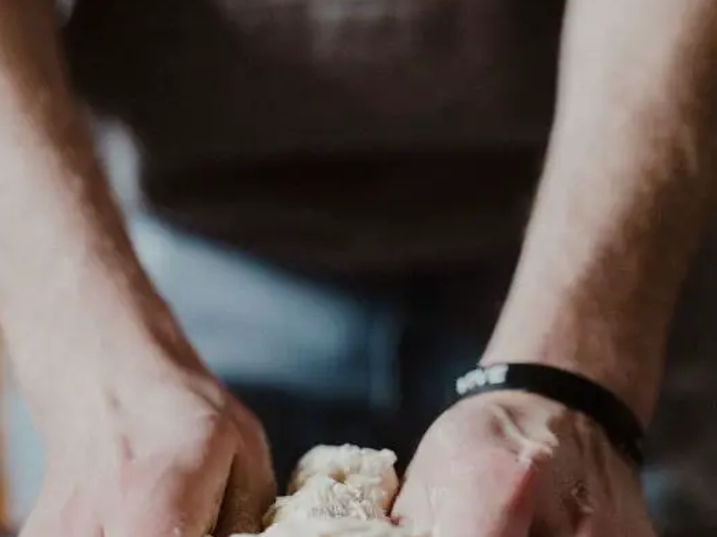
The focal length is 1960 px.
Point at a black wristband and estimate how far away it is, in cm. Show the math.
Position in the image: (564, 395)
Opposite edges: (477, 366), (643, 432)
Size in pixels = √((643 - 477)² + (432 - 366)²) = 179 px
True size ≈ 7.4 cm
Depth = focal length · true size / size in pixels = 1960 · 7.4 / 179 = 81.0 cm
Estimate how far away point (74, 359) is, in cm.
83.8
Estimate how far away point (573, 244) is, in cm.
85.3
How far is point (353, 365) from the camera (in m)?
1.08
